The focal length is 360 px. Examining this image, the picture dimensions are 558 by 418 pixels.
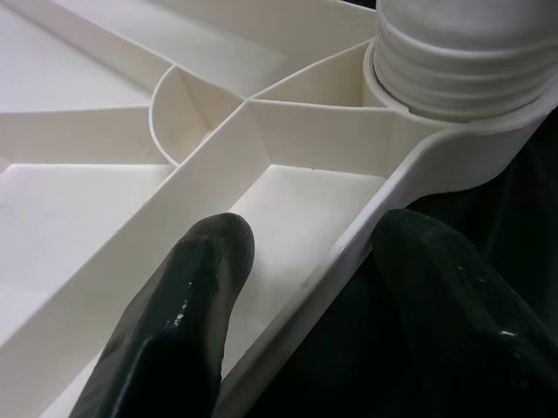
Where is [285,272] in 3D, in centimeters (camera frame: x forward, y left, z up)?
(12.3, -0.1, -2.3)

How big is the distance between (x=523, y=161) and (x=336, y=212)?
0.207 feet

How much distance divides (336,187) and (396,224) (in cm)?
5.1

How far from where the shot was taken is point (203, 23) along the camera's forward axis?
208 mm

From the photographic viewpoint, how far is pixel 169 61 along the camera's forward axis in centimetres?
18.0

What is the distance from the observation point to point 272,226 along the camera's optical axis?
0.136 meters

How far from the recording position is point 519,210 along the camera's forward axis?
0.110 meters

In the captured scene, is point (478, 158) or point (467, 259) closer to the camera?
point (467, 259)

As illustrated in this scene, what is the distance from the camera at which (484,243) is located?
4.24 inches

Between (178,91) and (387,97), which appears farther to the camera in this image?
(178,91)

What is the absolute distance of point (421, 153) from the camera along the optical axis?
0.323ft

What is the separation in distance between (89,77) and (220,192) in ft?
0.428

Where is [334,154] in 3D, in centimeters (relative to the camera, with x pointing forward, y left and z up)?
(13.0, -1.9, 1.9)

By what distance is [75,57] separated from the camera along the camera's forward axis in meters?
0.214

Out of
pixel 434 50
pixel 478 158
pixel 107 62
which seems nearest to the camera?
pixel 434 50

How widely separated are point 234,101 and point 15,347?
0.365ft

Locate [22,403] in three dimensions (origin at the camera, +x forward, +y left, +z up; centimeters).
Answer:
(10.5, 7.7, -5.8)

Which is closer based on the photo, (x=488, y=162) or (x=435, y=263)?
(x=435, y=263)

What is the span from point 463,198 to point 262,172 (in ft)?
0.247

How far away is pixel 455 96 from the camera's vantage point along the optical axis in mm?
91

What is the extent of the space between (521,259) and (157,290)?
4.01 inches

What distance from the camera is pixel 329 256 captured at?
9.0 cm

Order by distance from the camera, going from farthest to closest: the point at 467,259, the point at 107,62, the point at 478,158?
1. the point at 107,62
2. the point at 478,158
3. the point at 467,259
